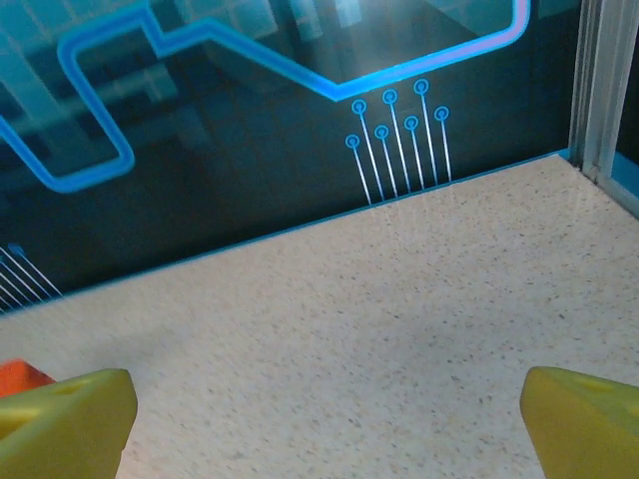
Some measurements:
### Who is nearer to the camera, the spot at 118,288 or the spot at 485,226?
spot at 485,226

### Give me the depth of the spot at 430,376. (in cm) Leave out the unit.
31.5

### Give me the range from the camera to the spot at 487,392. (in cm) Leave out the unit.
29.1

### Check whether the distance from the camera to the spot at 459,174 is below 30 centimeters. (Y/N)
N

### Let me know the depth of the spot at 202,268. (in cm) Leave out the unit.
52.9

### Quick one: depth of the spot at 578,140? (in cm) Leave out the unit.
47.1

